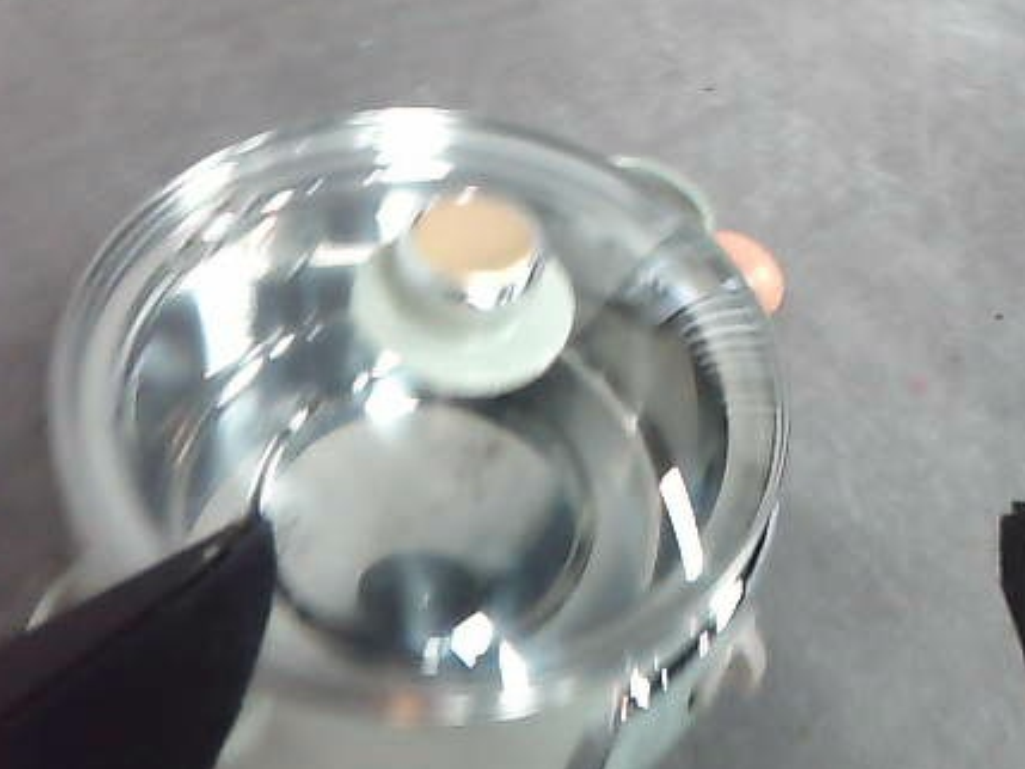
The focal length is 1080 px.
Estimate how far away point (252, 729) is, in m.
0.306
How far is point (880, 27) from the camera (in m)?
0.846
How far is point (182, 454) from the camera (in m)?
0.385
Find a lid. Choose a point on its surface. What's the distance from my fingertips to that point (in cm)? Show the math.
Where the fingertips would meet: at (638, 544), depth: about 13.3 cm
Lid: at (421, 337), depth: about 32.8 cm
Forward = object depth - fingertip depth = 32.8 - 13.3 = 19.5 cm
Right of the fingertips: about -6.6 cm
Down from the fingertips: about -2.3 cm
Distance = sqrt(forward^2 + right^2 + down^2) = sqrt(19.5^2 + (-6.6)^2 + (-2.3)^2) = 20.7 cm
